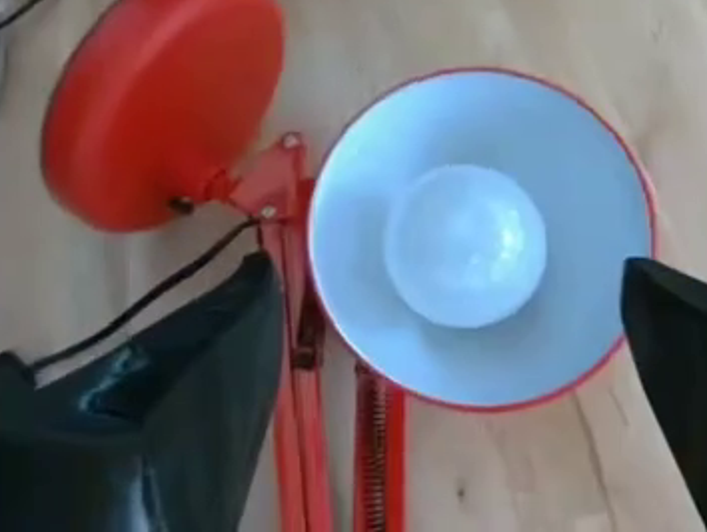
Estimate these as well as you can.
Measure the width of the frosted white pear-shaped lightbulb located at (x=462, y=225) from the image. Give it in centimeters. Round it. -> 6 cm wide.
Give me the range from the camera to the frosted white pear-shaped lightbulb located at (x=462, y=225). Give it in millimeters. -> Estimated at 219 mm.
